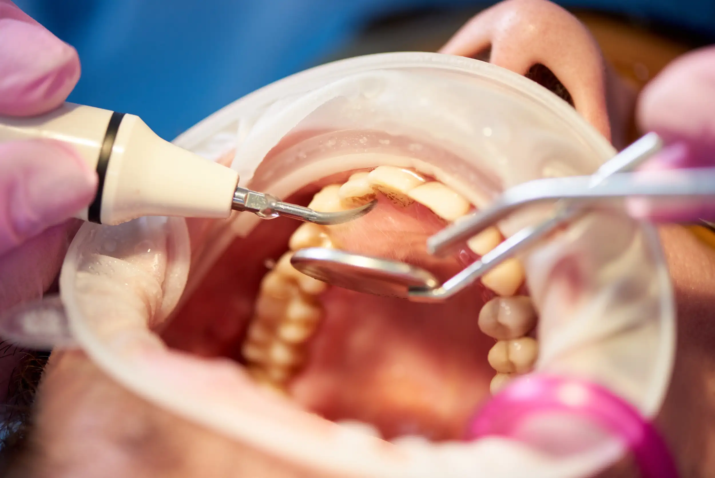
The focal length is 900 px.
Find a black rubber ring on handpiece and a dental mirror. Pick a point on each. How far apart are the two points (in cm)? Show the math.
Black rubber ring on handpiece: at (104, 165), depth ≈ 13.0 cm
Dental mirror: at (363, 272), depth ≈ 13.6 cm
Difference in the image plane ≈ 4.1 cm
Depth difference = 13.6 − 13.0 = 0.6 cm
Distance = √(difference in the image plane² + depth difference²) = √(4.1² + 0.6²) = 4.1 cm
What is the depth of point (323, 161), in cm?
15.8
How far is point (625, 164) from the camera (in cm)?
11.7
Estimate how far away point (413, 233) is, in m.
0.162
